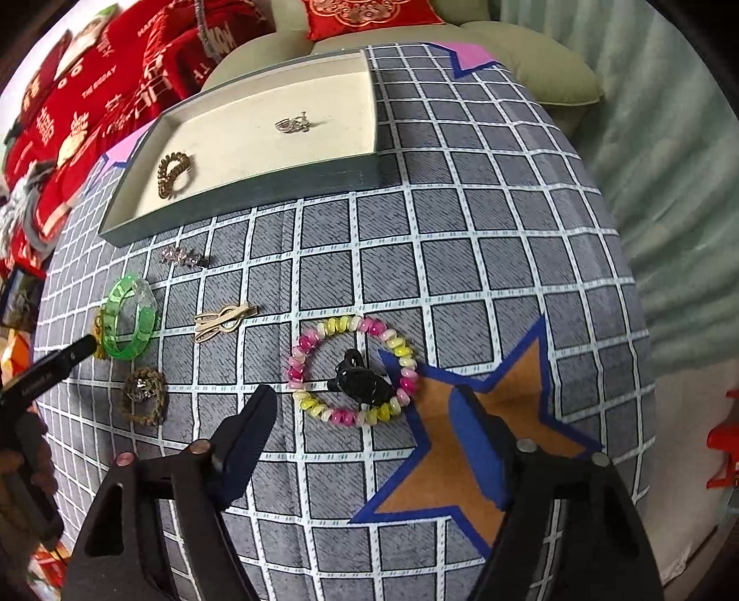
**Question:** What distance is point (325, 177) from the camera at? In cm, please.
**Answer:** Approx. 17.3 centimetres

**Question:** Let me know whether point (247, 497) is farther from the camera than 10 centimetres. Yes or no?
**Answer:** Yes

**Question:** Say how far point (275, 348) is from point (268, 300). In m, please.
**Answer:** Approx. 0.032 metres

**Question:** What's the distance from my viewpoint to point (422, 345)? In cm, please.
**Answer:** Approx. 15.6 centimetres

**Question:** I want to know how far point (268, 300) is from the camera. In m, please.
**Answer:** Approx. 0.175 metres

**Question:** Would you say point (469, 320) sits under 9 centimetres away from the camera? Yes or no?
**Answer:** No

